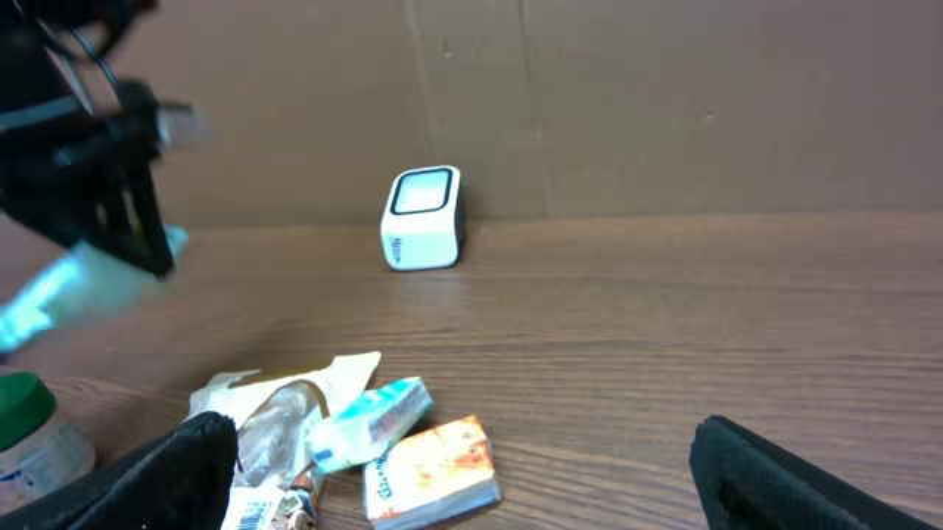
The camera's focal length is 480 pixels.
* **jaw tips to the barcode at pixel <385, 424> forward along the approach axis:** 0.157 m.
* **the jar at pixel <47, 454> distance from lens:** 0.328 m.
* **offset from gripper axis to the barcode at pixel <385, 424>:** 0.052 m to the left; 0.145 m down.
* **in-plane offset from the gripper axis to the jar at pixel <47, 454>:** 0.291 m to the left; 0.185 m down.
